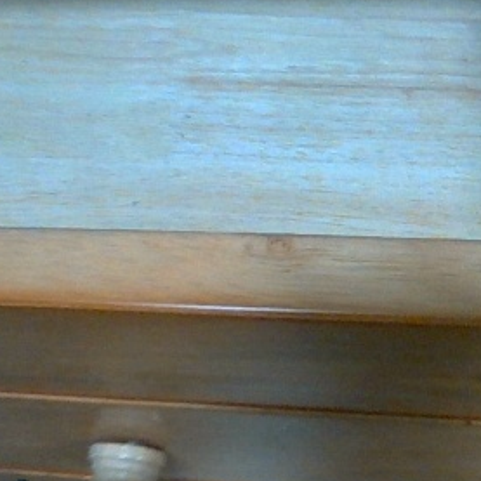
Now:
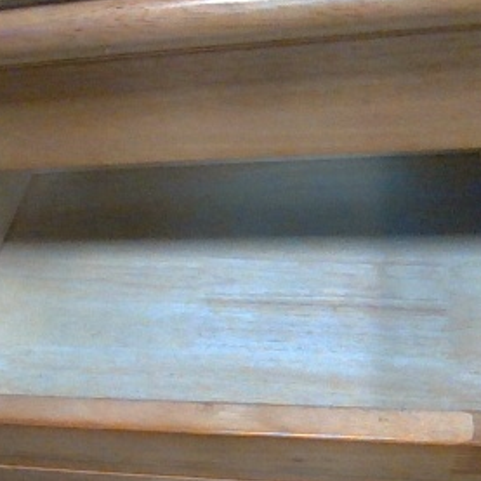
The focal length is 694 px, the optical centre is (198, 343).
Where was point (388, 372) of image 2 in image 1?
out of view
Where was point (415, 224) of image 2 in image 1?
out of view
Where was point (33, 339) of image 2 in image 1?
out of view
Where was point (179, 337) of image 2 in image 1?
[146, 141]
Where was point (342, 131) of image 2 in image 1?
out of view
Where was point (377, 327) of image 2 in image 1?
out of view
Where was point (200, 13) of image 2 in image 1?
out of view
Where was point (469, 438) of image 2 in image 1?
out of view
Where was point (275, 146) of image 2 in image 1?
out of view
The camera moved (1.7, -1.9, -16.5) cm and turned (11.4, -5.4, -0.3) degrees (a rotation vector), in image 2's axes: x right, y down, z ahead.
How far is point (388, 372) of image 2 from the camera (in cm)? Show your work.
In image 1: out of view, so can't triangulate
Estimated depth ≈ 38.3 cm
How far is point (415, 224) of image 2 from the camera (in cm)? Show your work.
In image 1: out of view, so can't triangulate
Estimated depth ≈ 44.2 cm
